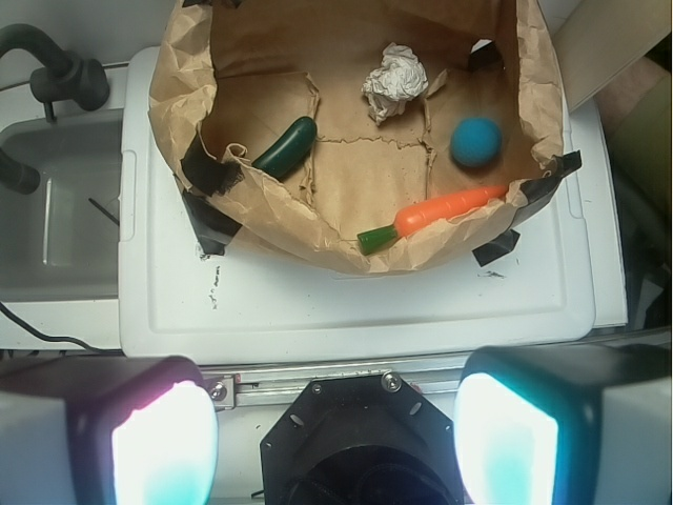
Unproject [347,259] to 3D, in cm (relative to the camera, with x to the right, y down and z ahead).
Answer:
(1.3, 0.1, 16.8)

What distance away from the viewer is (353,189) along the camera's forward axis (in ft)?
0.975

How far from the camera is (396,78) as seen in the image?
261 mm

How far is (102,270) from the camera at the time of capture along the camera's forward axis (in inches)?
13.70

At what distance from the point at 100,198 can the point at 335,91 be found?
0.264 m

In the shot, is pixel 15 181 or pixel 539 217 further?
pixel 539 217

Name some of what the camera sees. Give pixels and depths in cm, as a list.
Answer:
- crumpled white paper wad (394, 80): 26.1 cm
- blue ball (475, 140): 26.2 cm
- plastic pickle (284, 146): 27.5 cm
- rolled-down brown paper bag (273, 226): 18.0 cm
- white lid (347, 306): 28.6 cm
- sink (53, 200): 35.4 cm

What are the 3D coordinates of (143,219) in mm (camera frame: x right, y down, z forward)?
(-151, -33, 292)

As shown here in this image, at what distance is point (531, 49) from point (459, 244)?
130 mm

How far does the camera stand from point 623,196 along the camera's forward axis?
0.318 meters

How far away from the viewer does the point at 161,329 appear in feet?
0.933

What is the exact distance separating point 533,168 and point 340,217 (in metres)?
0.146

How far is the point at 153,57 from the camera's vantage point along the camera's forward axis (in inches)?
11.98

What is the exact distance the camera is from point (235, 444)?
10.93 inches

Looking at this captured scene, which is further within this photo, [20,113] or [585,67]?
[20,113]

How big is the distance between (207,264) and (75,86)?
19.8 cm

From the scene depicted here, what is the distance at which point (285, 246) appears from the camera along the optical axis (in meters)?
0.190

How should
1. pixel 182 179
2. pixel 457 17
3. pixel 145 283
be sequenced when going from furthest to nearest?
1. pixel 145 283
2. pixel 457 17
3. pixel 182 179
